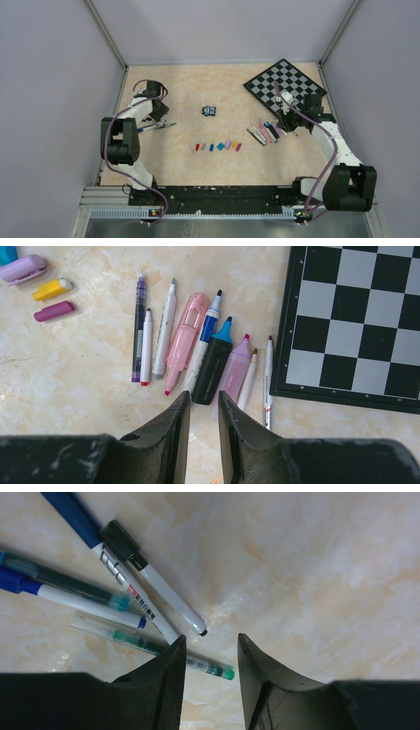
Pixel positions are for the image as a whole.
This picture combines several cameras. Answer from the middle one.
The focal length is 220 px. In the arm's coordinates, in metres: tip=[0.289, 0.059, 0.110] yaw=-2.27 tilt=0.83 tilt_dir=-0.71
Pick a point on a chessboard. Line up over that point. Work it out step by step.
Chessboard: at (356, 320)
Where the gripper would land: (204, 382)
Offset right in the image: about 0.158 m
Offset up in the image: about 0.066 m
Image right, in the arm's axes = (cos(yaw), sin(yaw)) = (cos(-2.27), sin(-2.27)) = (-0.644, -0.765)
Image up, in the arm's axes = (-sin(yaw), cos(yaw)) = (0.765, -0.644)
Move = offset right * image right + offset up * image up = 0.158 * (-0.644, -0.765) + 0.066 * (0.765, -0.644) = (-0.051, -0.163) m
New position = tip + move = (0.289, 0.059) + (-0.051, -0.163) = (0.238, -0.104) m
Length of the move = sqrt((-0.051)^2 + (-0.163)^2) = 0.171 m
Lined up to begin with (within 0.02 m)? 0.171 >= 0.02, so no
